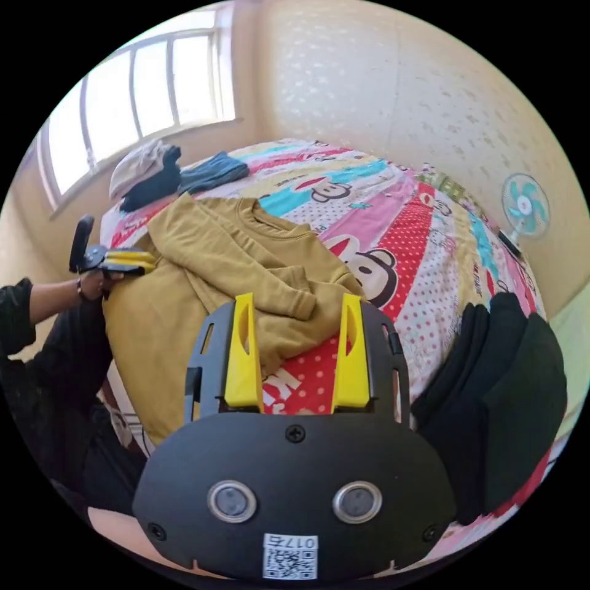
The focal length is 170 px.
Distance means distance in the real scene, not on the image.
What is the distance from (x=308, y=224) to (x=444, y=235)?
0.396m

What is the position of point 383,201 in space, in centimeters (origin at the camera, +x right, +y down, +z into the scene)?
(28.2, -31.7, 45.7)

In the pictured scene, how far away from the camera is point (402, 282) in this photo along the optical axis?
0.882 ft

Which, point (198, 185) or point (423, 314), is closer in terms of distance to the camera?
point (423, 314)

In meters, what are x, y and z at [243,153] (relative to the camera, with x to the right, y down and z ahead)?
(-0.325, -0.921, 0.820)

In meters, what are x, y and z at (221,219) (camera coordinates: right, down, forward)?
(-0.155, -0.170, 0.319)

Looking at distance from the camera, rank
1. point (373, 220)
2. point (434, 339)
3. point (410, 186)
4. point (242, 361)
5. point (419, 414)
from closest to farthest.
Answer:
1. point (242, 361)
2. point (419, 414)
3. point (434, 339)
4. point (373, 220)
5. point (410, 186)

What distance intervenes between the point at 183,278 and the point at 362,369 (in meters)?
0.281

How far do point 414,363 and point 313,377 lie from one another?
0.142 m

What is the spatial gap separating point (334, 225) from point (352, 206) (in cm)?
12.1

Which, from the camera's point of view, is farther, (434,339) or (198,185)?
(198,185)

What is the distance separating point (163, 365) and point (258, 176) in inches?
25.26

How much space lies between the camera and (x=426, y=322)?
22.5 centimetres

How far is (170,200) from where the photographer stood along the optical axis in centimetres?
47.2

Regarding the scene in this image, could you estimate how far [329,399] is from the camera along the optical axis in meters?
0.167

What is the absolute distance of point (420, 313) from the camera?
233mm

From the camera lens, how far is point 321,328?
195mm

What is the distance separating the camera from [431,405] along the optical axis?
5.62 inches

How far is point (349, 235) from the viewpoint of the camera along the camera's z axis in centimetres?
34.2

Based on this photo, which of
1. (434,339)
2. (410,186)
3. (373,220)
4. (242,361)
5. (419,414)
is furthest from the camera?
(410,186)

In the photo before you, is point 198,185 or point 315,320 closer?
point 315,320

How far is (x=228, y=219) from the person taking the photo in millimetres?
332

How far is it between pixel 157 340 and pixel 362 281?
31.7cm
